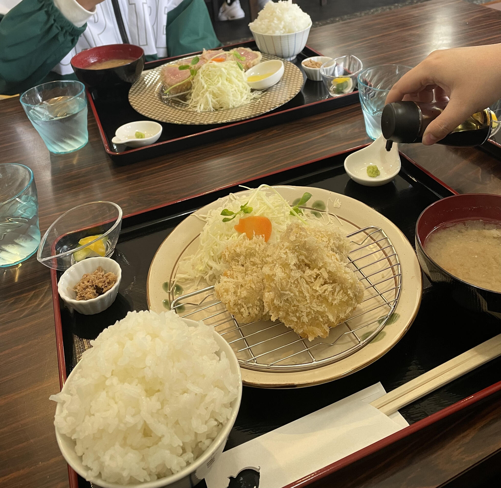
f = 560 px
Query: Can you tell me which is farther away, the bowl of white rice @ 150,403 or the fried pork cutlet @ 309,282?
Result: the fried pork cutlet
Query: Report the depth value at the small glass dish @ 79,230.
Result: around 56.6 cm
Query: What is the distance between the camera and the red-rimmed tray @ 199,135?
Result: around 71.3 cm
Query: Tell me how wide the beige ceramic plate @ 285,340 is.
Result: around 23.4 cm
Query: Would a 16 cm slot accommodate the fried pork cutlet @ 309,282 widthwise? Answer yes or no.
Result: yes
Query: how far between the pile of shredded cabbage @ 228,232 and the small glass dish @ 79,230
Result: around 15.1 cm
